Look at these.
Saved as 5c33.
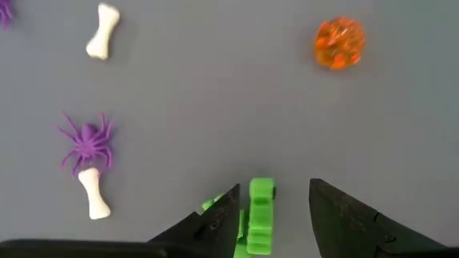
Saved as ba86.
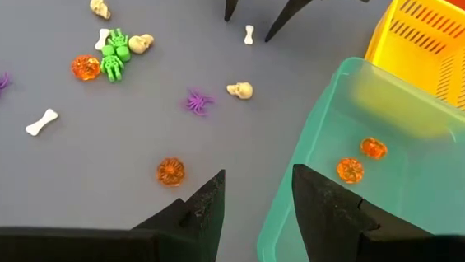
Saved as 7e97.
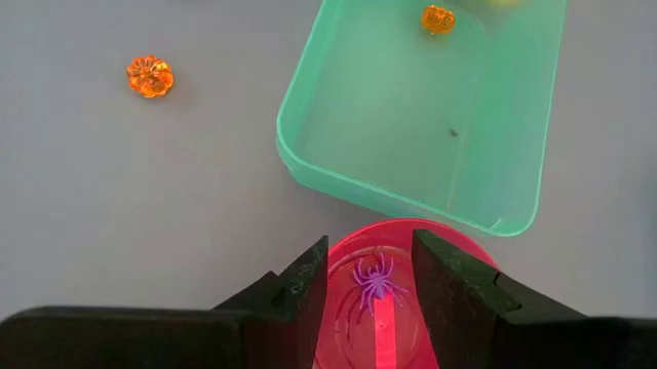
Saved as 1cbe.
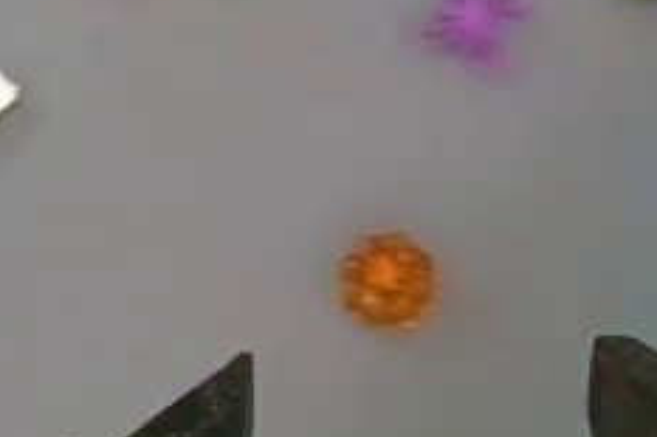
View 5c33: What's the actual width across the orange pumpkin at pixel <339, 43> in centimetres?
Roughly 2.4 centimetres

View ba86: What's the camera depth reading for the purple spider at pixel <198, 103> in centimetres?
Roughly 25.1 centimetres

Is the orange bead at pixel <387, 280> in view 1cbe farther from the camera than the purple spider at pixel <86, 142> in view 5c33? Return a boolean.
True

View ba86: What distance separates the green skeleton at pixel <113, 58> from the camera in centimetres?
Roughly 24.5 centimetres

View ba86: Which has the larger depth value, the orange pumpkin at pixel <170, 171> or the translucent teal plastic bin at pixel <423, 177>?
The translucent teal plastic bin

